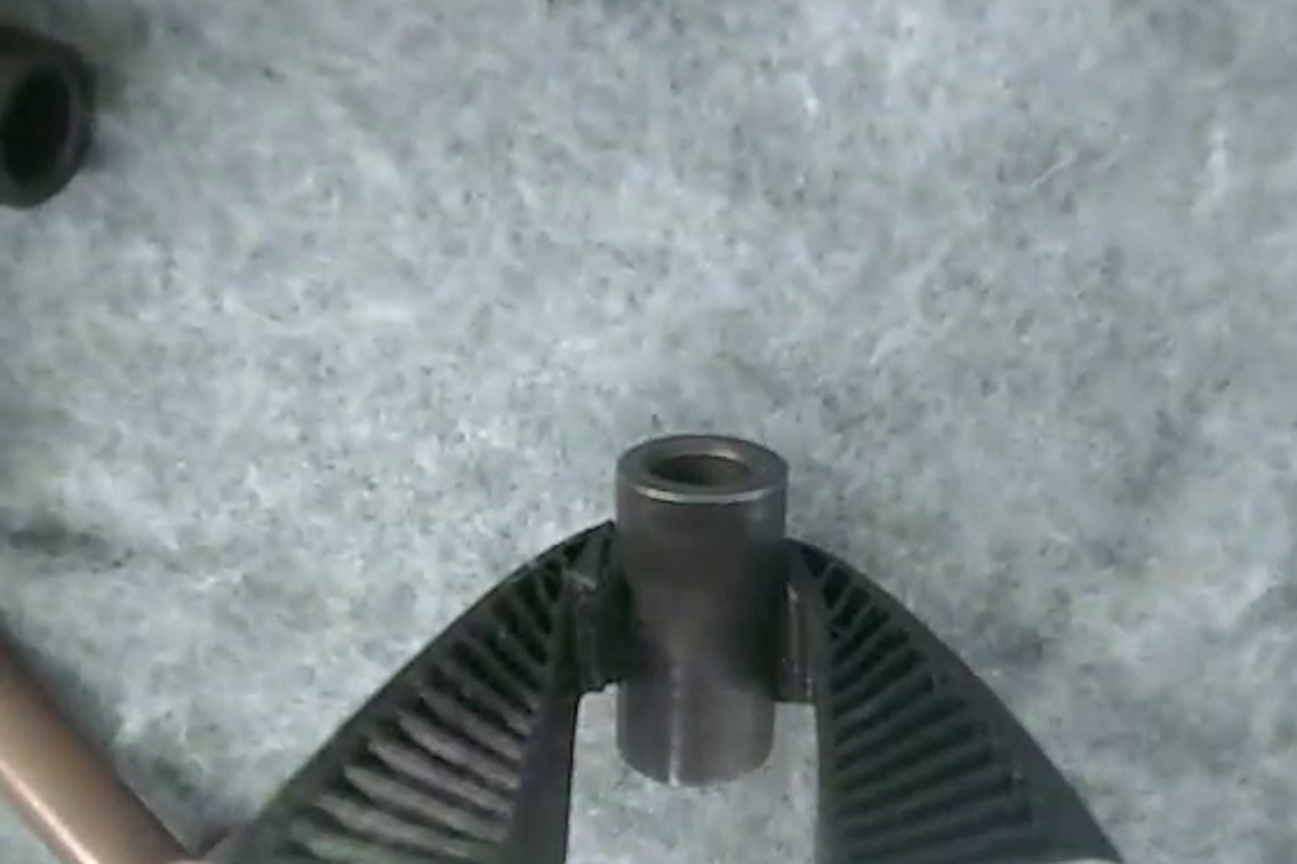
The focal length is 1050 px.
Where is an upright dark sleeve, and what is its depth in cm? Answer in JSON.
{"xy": [702, 492], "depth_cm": 11.0}
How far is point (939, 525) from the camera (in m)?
0.132
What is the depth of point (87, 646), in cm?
13.1
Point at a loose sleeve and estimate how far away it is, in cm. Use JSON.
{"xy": [36, 115], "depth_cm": 11.4}
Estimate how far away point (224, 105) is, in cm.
12.1
